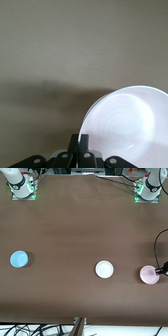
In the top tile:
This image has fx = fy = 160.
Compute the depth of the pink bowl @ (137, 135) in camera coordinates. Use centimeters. 19.5 centimeters
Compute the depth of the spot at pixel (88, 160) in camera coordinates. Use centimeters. 11.1 centimeters
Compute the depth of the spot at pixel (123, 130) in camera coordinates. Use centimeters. 19.5 centimeters
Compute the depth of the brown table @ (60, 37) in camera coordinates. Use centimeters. 22.0 centimeters
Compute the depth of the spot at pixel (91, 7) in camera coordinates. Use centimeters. 22.0 centimeters
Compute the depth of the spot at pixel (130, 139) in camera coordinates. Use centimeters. 19.6 centimeters
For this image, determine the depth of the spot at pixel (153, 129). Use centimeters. 18.8 centimeters
